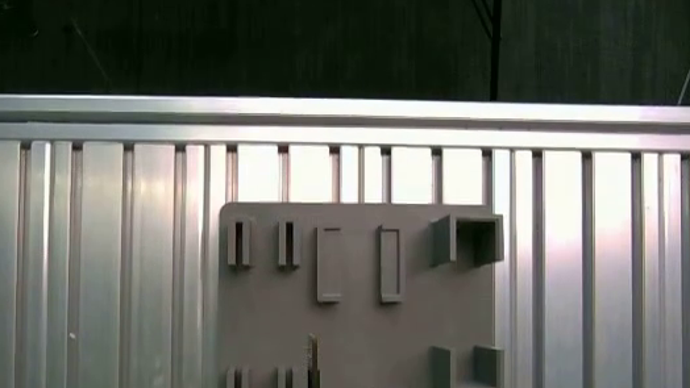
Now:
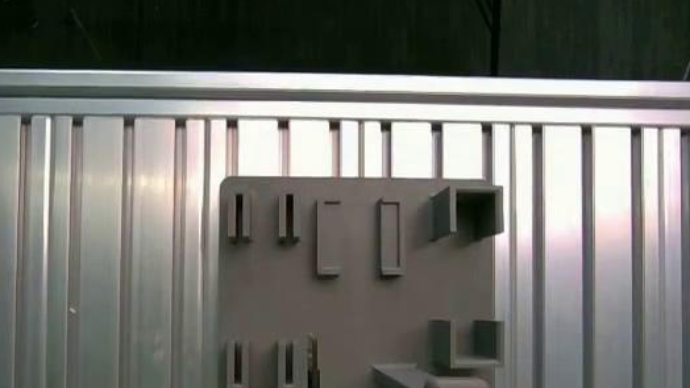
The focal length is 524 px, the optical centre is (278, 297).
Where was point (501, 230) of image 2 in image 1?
[501, 258]
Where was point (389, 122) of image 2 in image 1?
[389, 147]
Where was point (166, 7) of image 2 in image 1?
[166, 15]
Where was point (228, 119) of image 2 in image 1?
[228, 144]
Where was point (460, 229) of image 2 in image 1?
[460, 256]
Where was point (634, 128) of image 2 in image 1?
[634, 153]
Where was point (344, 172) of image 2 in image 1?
[344, 197]
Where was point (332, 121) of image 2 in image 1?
[332, 146]
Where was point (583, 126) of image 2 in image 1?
[584, 151]
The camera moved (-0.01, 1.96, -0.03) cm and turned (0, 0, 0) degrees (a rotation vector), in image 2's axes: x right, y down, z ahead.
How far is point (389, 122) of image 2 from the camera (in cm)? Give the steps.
In image 1: (389, 147)
Lens distortion: small
With the camera's turn undone = (389, 147) rotated by (0, 0, 0) degrees = (389, 147)
Shift in y = 147 - 122 = 25 px
Pixels from centre = 147 - 297 = -150 px
Depth = (focal length · move down - pixels from centre · move ahead) / shift = (524 · 1.96 - (-150) · (-0.03)) / 25 = (1027.04 - 4.5) / 25 = 1022.54 / 25 = 40.9 cm
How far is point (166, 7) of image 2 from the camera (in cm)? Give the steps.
In image 1: (166, 15)
Lens distortion: small
With the camera's turn undone = (166, 15) rotated by (0, 0, 0) degrees = (166, 15)
Shift in y = 15 - 7 = 8 px, too small to triangulate
Depth by eye ≈ 121.0 cm
